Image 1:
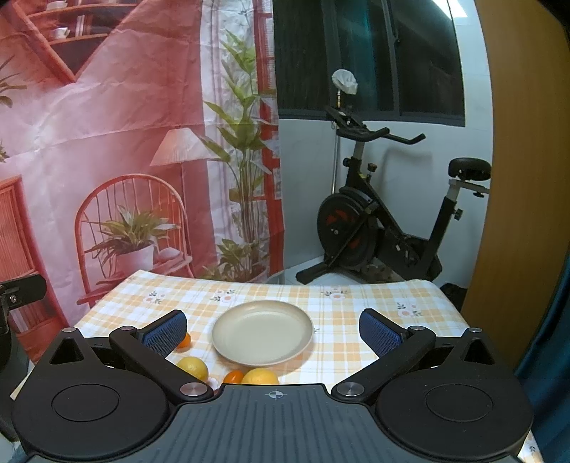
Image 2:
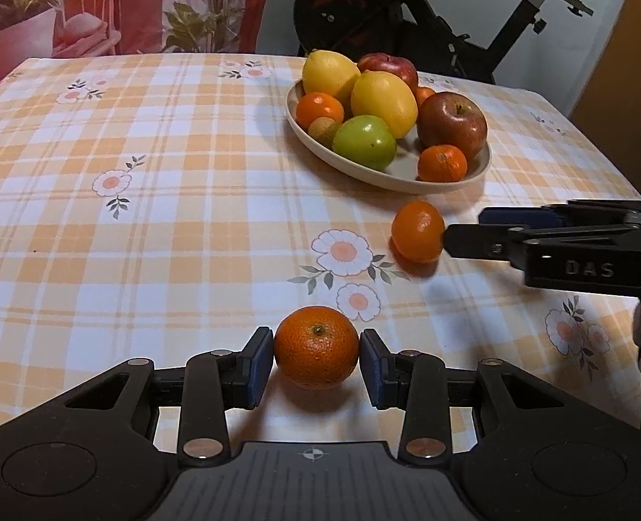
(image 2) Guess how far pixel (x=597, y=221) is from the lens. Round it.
18 centimetres.
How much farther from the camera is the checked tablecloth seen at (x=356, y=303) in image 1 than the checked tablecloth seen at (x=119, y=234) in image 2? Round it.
37 centimetres.
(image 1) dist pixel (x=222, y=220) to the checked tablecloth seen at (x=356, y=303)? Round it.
65 centimetres.
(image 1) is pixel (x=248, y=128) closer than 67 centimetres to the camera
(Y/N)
N.
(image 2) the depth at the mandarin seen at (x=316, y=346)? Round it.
14 centimetres.
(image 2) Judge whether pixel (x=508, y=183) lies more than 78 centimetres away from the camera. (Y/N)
N.
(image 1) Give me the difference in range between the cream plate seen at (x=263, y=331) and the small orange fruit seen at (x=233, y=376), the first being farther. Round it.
14 centimetres.
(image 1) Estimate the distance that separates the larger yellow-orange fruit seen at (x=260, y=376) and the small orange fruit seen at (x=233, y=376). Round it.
5 centimetres.
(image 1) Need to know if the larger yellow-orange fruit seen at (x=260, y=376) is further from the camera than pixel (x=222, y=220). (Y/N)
N.
